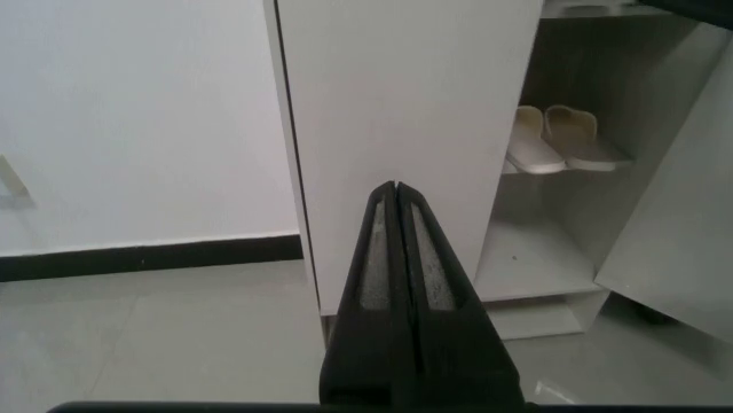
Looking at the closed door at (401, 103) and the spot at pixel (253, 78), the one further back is the spot at pixel (253, 78).
